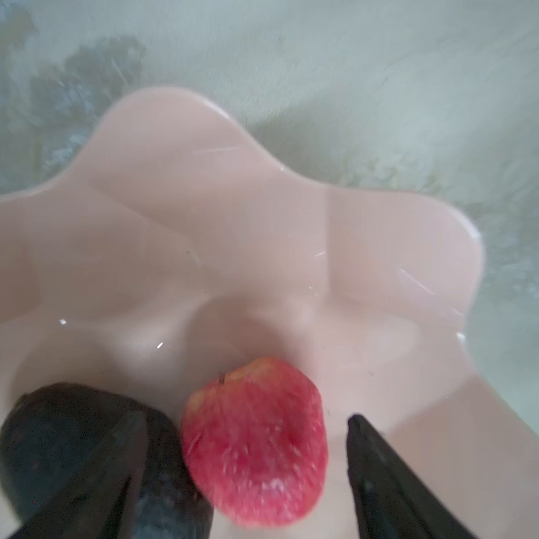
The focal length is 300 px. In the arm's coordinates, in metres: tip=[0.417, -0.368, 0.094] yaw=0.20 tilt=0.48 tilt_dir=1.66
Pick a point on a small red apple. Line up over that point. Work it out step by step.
Small red apple: pixel (251, 443)
Where the gripper would land: (237, 403)
Gap right in the image ≈ 0.005 m
Gap up in the image ≈ -0.010 m
Image right, in the arm's axes = (cos(yaw), sin(yaw)) = (cos(0.20), sin(0.20)) = (0.980, 0.199)
Image up, in the arm's axes = (-sin(yaw), cos(yaw)) = (-0.199, 0.980)
Move = gap right · image right + gap up · image up = 0.005 · (0.980, 0.199) + (-0.010) · (-0.199, 0.980) = (0.007, -0.009) m
Target = tip + move = (0.417, -0.368) + (0.007, -0.009) = (0.424, -0.377) m
Distance to move = √(0.007² + (-0.009)²) = 0.011 m
Lined up before the move (within 0.02 m)? 0.011 < 0.02, so yes
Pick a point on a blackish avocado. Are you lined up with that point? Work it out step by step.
Blackish avocado: pixel (48, 448)
Where the gripper would land: (237, 403)
Gap right in the image ≈ -0.066 m
Gap up in the image ≈ -0.010 m
Image right, in the arm's axes = (cos(yaw), sin(yaw)) = (cos(0.20), sin(0.20)) = (0.980, 0.199)
Image up, in the arm's axes = (-sin(yaw), cos(yaw)) = (-0.199, 0.980)
Move = gap right · image right + gap up · image up = -0.066 · (0.980, 0.199) + (-0.010) · (-0.199, 0.980) = (-0.063, -0.023) m
Target = tip + move = (0.417, -0.368) + (-0.063, -0.023) = (0.354, -0.391) m
Distance to move = √((-0.063)² + (-0.023)²) = 0.067 m
Lined up (within 0.02 m)? 0.067 ≥ 0.02, so no
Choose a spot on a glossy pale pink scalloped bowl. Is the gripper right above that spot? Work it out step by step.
Glossy pale pink scalloped bowl: pixel (249, 210)
Where the gripper would land: (237, 403)
Gap right in the image ≈ 0.004 m
Gap up in the image ≈ 0.070 m
Image right, in the arm's axes = (cos(yaw), sin(yaw)) = (cos(0.20), sin(0.20)) = (0.980, 0.199)
Image up, in the arm's axes = (-sin(yaw), cos(yaw)) = (-0.199, 0.980)
Move = gap right · image right + gap up · image up = 0.004 · (0.980, 0.199) + 0.070 · (-0.199, 0.980) = (-0.010, 0.069) m
Target = tip + move = (0.417, -0.368) + (-0.010, 0.069) = (0.407, -0.299) m
Distance to move = √((-0.010)² + 0.069²) = 0.070 m
Lined up (within 0.02 m)? 0.070 ≥ 0.02, so no
